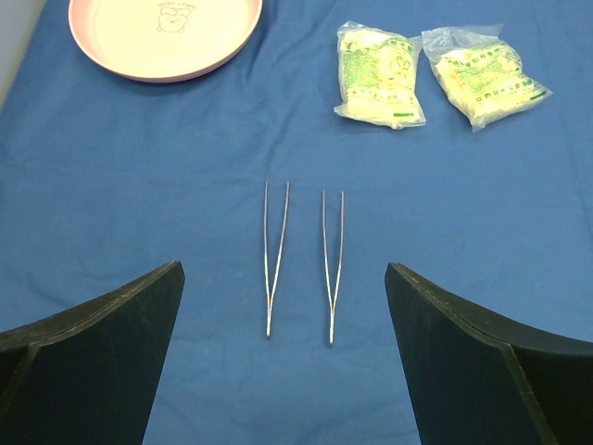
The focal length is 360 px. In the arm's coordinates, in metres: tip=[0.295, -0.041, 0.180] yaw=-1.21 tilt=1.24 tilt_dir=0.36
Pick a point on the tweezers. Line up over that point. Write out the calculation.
Tweezers: at (266, 269)
Going straight down, the gripper lands at: (290, 319)
Offset right in the image ≈ -0.020 m
Offset up in the image ≈ 0.041 m
Image right, in the arm's axes = (cos(yaw), sin(yaw)) = (cos(-1.21), sin(-1.21)) = (0.353, -0.936)
Image up, in the arm's axes = (-sin(yaw), cos(yaw)) = (0.936, 0.353)
Move = offset right * image right + offset up * image up = -0.020 * (0.353, -0.936) + 0.041 * (0.936, 0.353) = (0.031, 0.033) m
Target = tip + move = (0.295, -0.041) + (0.031, 0.033) = (0.326, -0.008) m
Distance to move = sqrt(0.031^2 + 0.033^2) = 0.045 m
Already lined up (within 0.02 m)? 0.045 >= 0.02, so no
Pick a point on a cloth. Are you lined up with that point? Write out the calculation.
Cloth: at (128, 176)
Going straight down, the gripper lands at: (290, 319)
Offset right in the image ≈ -0.153 m
Offset up in the image ≈ 0.128 m
Image right, in the arm's axes = (cos(yaw), sin(yaw)) = (cos(-1.21), sin(-1.21)) = (0.353, -0.936)
Image up, in the arm's axes = (-sin(yaw), cos(yaw)) = (0.936, 0.353)
Move = offset right * image right + offset up * image up = -0.153 * (0.353, -0.936) + 0.128 * (0.936, 0.353) = (0.066, 0.188) m
Target = tip + move = (0.295, -0.041) + (0.066, 0.188) = (0.361, 0.147) m
Distance to move = sqrt(0.066^2 + 0.188^2) = 0.199 m
Lined up (within 0.02 m)? 0.199 >= 0.02, so no
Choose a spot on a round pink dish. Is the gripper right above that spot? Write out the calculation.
Round pink dish: at (145, 41)
Going straight down, the gripper lands at: (290, 319)
Offset right in the image ≈ -0.162 m
Offset up in the image ≈ 0.295 m
Image right, in the arm's axes = (cos(yaw), sin(yaw)) = (cos(-1.21), sin(-1.21)) = (0.353, -0.936)
Image up, in the arm's axes = (-sin(yaw), cos(yaw)) = (0.936, 0.353)
Move = offset right * image right + offset up * image up = -0.162 * (0.353, -0.936) + 0.295 * (0.936, 0.353) = (0.219, 0.256) m
Target = tip + move = (0.295, -0.041) + (0.219, 0.256) = (0.514, 0.215) m
Distance to move = sqrt(0.219^2 + 0.256^2) = 0.337 m
Lined up (within 0.02 m)? 0.337 >= 0.02, so no
